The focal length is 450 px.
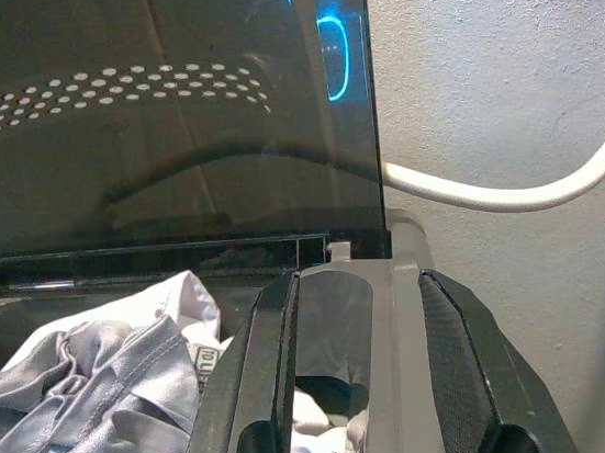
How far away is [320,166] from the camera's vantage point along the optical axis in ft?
1.076

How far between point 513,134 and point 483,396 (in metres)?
0.477

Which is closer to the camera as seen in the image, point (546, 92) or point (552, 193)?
point (552, 193)

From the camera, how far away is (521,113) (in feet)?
1.552

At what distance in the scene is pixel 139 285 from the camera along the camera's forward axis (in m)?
0.362

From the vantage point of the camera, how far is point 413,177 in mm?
326

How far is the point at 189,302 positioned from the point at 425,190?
0.193m

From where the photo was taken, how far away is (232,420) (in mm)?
68

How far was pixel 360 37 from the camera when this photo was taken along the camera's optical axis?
292mm

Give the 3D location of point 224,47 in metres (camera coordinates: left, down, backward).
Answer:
(0.056, -0.130, -0.321)

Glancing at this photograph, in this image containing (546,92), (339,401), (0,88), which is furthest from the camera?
(546,92)

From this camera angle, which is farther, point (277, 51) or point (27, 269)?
point (27, 269)

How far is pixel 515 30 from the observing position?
450 mm

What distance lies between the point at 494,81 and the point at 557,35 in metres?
0.073

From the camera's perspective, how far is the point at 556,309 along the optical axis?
547mm

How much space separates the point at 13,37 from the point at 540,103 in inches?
19.65

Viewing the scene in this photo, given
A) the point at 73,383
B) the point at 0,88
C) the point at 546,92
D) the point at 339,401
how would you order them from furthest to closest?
1. the point at 546,92
2. the point at 0,88
3. the point at 339,401
4. the point at 73,383

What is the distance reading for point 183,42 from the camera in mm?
326

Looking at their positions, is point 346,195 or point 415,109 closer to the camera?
point 346,195

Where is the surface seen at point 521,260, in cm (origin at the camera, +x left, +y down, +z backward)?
(-26.8, 4.2, -53.1)

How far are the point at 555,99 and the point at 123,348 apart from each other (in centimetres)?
47.5

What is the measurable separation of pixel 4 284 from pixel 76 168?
137 millimetres

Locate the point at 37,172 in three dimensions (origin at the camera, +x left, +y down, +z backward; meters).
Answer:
(0.235, -0.048, -0.396)
